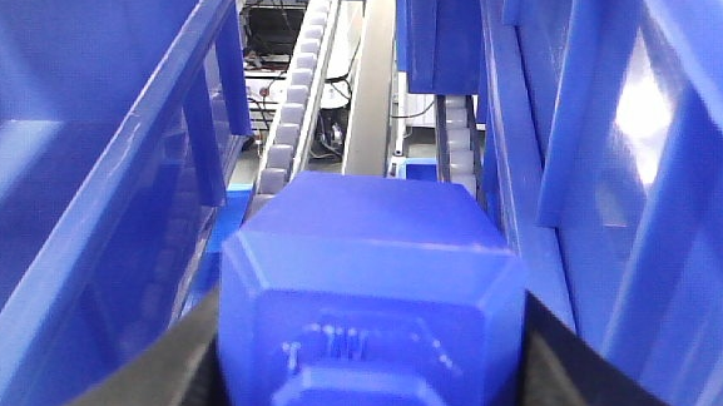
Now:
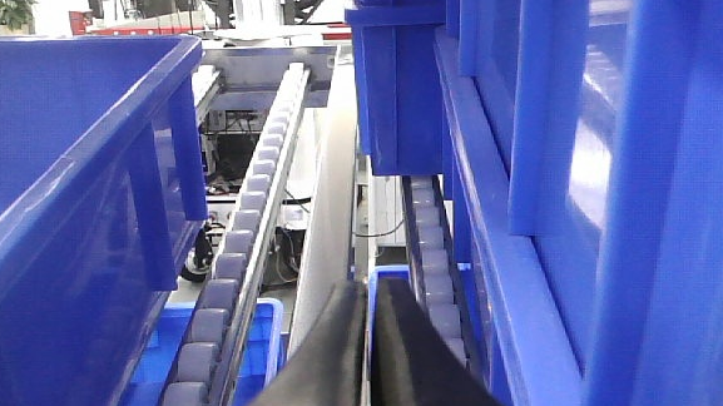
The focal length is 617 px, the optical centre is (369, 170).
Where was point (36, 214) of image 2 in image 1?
[116, 180]
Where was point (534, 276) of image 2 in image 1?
[554, 272]
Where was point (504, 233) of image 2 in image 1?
[531, 222]
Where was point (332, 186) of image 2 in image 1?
[370, 104]
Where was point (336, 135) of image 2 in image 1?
[373, 46]
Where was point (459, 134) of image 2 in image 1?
[497, 98]
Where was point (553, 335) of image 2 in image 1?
hidden
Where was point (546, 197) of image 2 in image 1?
[573, 206]
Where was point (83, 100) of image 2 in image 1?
[131, 17]
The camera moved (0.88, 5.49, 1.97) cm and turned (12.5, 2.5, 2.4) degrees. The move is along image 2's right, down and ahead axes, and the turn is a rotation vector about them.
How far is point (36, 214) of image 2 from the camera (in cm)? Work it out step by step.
Match in image 1: (116, 180)
Lens distortion: small
With the camera's turn undone = (116, 180) rotated by (-12.5, -2.5, -2.4) degrees = (79, 331)
Parallax in y = 331 - 214 = 117 px
Pixels from centre = 331 - 170 = 161 px
Depth = (focal length * move down - pixels from centre * move ahead) / parallax = (617 * 5.49 - 161 * 1.97) / 117 = (3387.33 - 317.17) / 117 = 3070.16 / 117 = 26.2 cm
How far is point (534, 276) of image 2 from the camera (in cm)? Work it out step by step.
Match in image 1: (554, 272)
Lens distortion: small
With the camera's turn undone = (554, 272) rotated by (-12.5, -2.5, -2.4) degrees = (542, 408)
Parallax in y = 408 - 276 = 132 px
Pixels from centre = 408 - 170 = 238 px
Depth = (focal length * move down - pixels from centre * move ahead) / parallax = (617 * 5.49 - 238 * 1.97) / 132 = (3387.33 - 468.86) / 132 = 2918.47 / 132 = 22.1 cm
